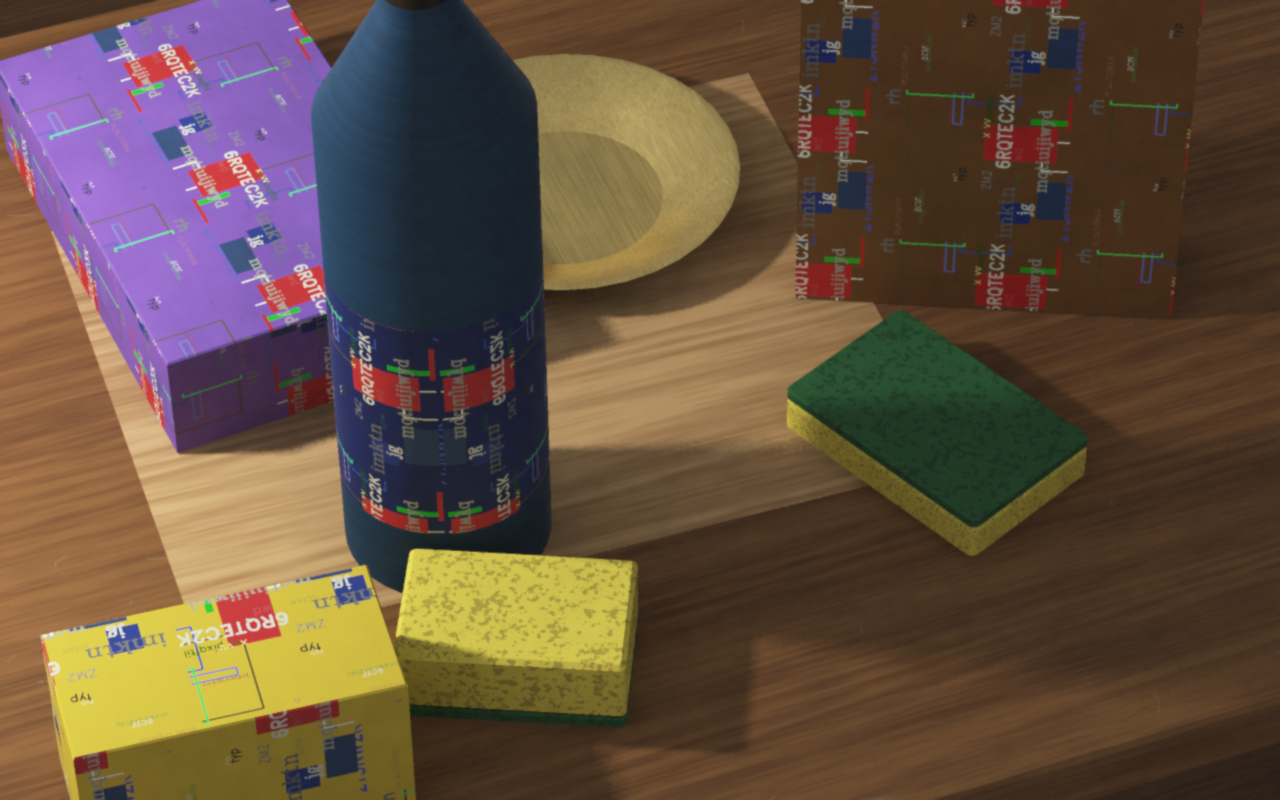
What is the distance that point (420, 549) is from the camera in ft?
5.968

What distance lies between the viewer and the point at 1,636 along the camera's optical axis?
6.027 feet

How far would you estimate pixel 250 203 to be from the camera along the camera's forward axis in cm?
194.4

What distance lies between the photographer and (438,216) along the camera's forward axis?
5.568ft

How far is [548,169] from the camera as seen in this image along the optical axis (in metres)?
2.034

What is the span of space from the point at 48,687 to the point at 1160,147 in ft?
1.718

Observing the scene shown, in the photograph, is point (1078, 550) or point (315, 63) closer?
point (1078, 550)

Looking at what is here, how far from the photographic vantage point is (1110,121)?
188.6 cm

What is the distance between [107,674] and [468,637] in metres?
0.152

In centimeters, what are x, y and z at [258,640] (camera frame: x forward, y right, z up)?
(173.2, -14.9, -9.4)

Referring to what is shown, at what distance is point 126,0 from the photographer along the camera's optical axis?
132.18 inches

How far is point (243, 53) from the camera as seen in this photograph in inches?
79.38

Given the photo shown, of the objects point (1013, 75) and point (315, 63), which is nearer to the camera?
point (1013, 75)

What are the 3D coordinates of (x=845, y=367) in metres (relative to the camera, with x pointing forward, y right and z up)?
(1.911, 0.089, 0.014)

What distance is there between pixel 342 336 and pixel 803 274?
0.277 metres

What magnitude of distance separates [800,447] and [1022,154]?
0.158 meters

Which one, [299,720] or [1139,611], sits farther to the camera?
[1139,611]
